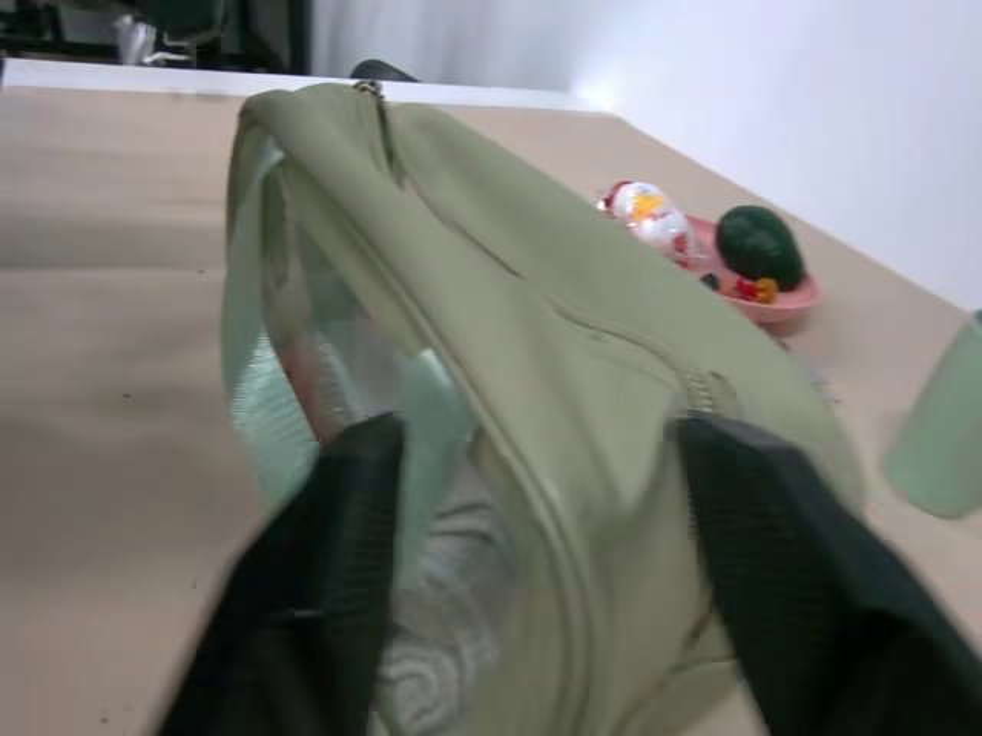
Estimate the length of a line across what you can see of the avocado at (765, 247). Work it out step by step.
Physical span ~ 8.2 cm
Opposite edges: (718, 224), (804, 267)
Span in the image = sqrt((804 - 718)**2 + (267 - 224)**2) = 96 px
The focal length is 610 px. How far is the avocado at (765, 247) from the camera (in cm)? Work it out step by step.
Depth = focal length * physical span / span in the image = 610 * 8.2 / 96 = 52.1 cm
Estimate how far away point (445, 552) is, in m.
0.114
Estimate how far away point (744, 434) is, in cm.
8.5
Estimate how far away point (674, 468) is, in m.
0.101
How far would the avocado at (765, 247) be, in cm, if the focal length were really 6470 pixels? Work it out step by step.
Depth = focal length * physical span / span in the image = 6470 * 8.2 / 96 = 552.6 cm
